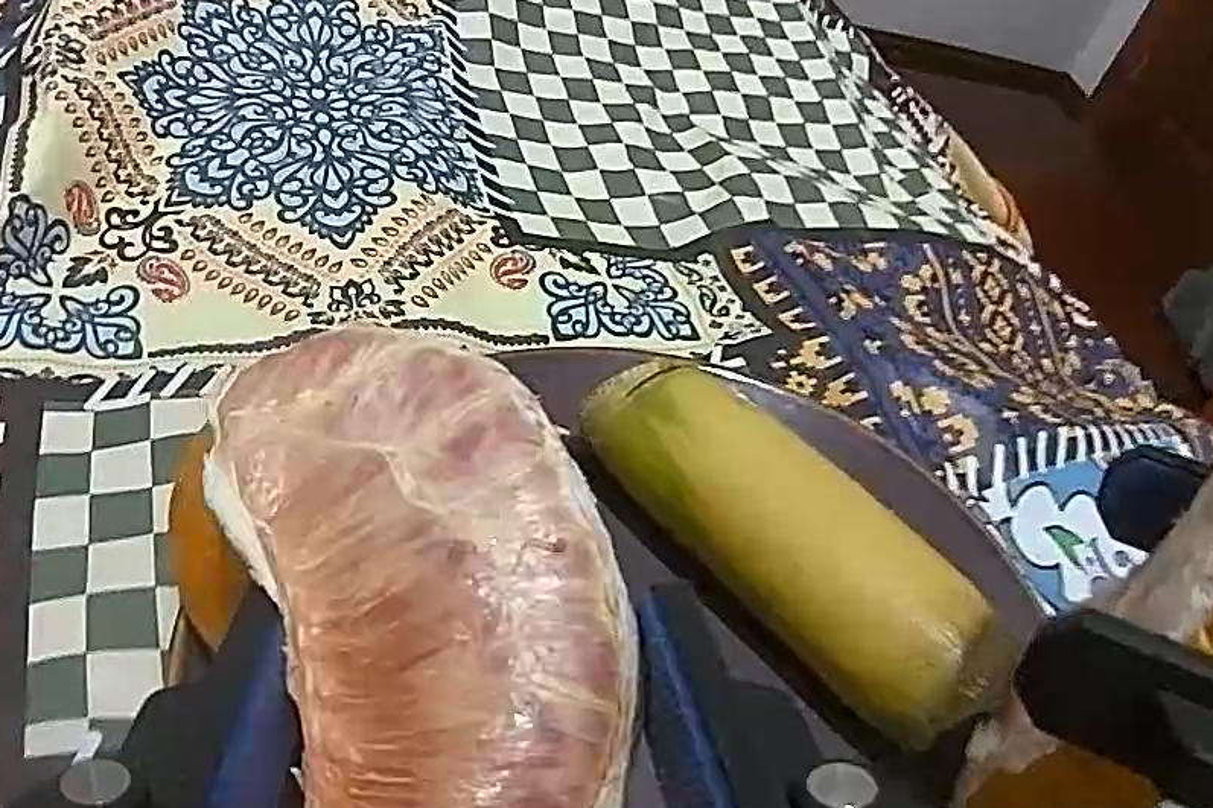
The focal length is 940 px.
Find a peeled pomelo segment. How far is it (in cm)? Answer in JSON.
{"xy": [408, 505], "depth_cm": 10.9}
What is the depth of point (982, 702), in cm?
16.1
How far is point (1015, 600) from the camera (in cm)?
19.7
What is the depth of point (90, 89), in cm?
27.1
